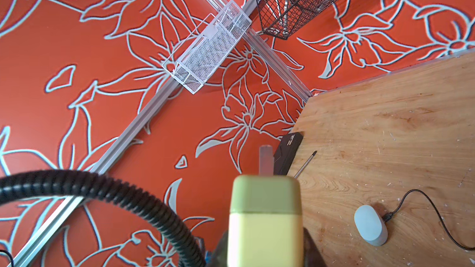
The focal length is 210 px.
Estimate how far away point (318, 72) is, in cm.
79.1
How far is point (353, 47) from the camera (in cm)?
62.4
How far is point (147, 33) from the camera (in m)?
0.65
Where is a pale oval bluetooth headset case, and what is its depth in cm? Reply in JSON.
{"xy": [371, 227], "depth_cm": 34.4}
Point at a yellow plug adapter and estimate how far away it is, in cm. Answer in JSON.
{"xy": [265, 231], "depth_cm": 7.4}
